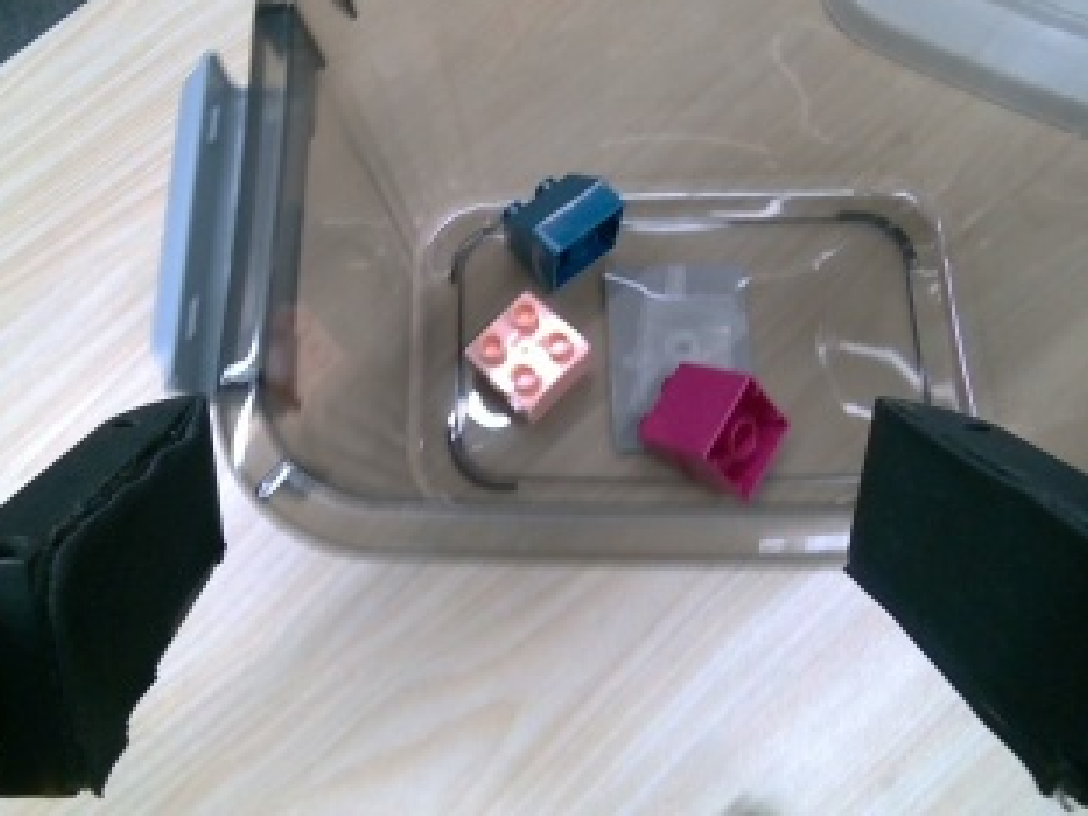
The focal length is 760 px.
Query: Tell me the width of the blue brick @ (561, 225) in the real world. Report lengths in mm. Just the number.
Result: 41
Query: the pink brick @ (530, 351), width
Report lengths in mm. Just the number.
Result: 34
Query: Tell me the distance between the blue brick @ (561, 225) and the pink brick @ (530, 351). Report lengths in mm. Just the number.
Result: 45
Query: What's the depth to the magenta brick @ (718, 432) in mm? Just the number.
Result: 241
Query: How far does the camera sit from the pink brick @ (530, 351) in mm? Just the number.
Result: 264
